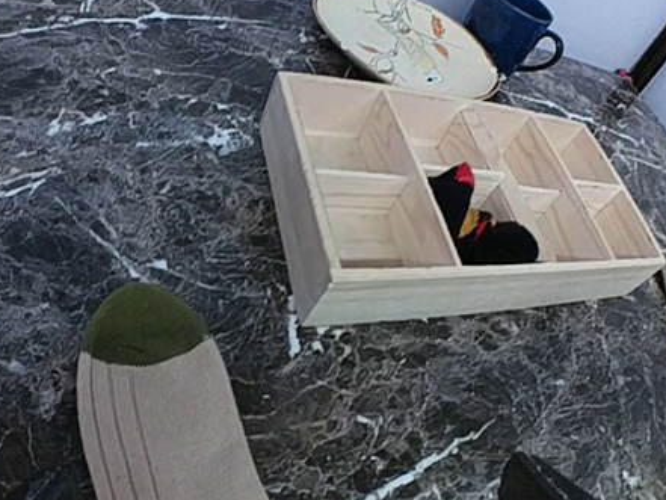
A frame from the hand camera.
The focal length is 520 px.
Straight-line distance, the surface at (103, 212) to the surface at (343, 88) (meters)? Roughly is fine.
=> About 0.18 metres
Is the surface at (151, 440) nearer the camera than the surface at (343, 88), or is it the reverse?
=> The surface at (151, 440)
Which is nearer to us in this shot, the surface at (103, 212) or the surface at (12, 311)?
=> The surface at (12, 311)
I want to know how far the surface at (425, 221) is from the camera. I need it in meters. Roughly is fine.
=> About 0.31 metres
